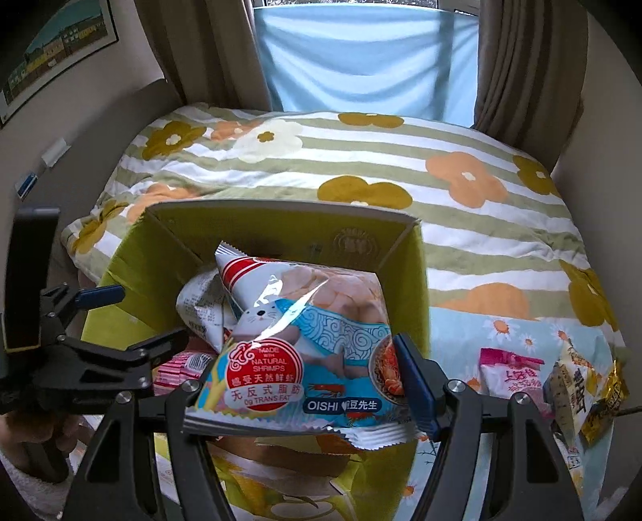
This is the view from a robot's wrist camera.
- Find the depth of the spot at [398, 318].
A. 183 mm B. 102 mm
- A
- What's the z-distance of the striped floral quilt located at [461, 224] from the camera?
A. 368 mm B. 569 mm C. 153 mm D. 237 mm
- B
- i need the depth for the pink packet located at [509, 372]
A. 205 mm B. 95 mm C. 44 mm
- A
